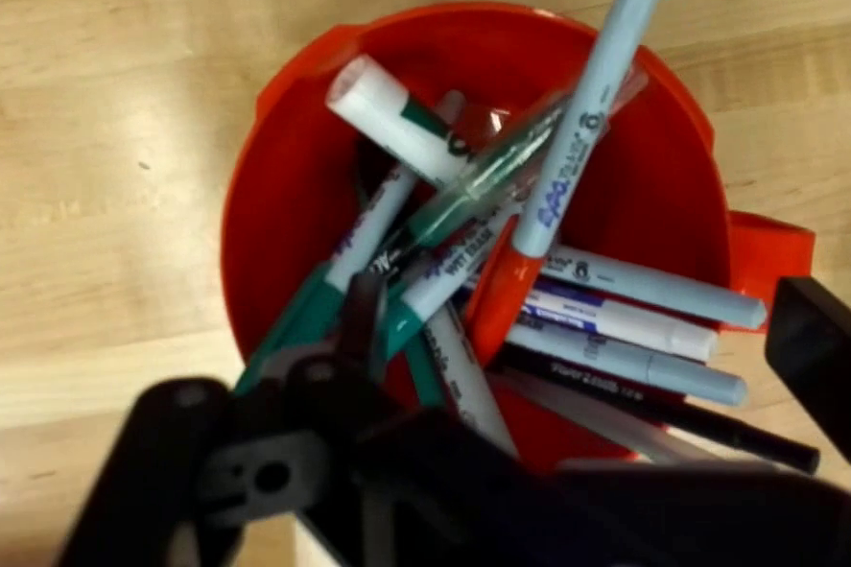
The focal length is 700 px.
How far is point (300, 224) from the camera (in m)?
0.238
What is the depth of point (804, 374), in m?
0.145
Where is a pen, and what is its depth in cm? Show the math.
Pixel: (648, 405)
Opposite edges: (499, 355), (819, 461)
Apparent span = √((819 − 499)² + (461 − 355)²) = 337 px
Actual span ≈ 9.2 cm
Distance from the camera = focal length × actual span ÷ apparent span = 700 × 9.2 ÷ 337 = 19.1 cm
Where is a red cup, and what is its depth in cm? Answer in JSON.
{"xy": [490, 50], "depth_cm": 22.1}
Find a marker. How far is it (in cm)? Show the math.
Pixel: (597, 352)
Opposite edges: (512, 327), (746, 396)
Apparent span = √((746 − 512)² + (396 − 327)²) = 244 px
Actual span ≈ 6.8 cm
Distance from the camera = focal length × actual span ÷ apparent span = 700 × 6.8 ÷ 244 = 19.5 cm
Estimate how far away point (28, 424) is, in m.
0.287
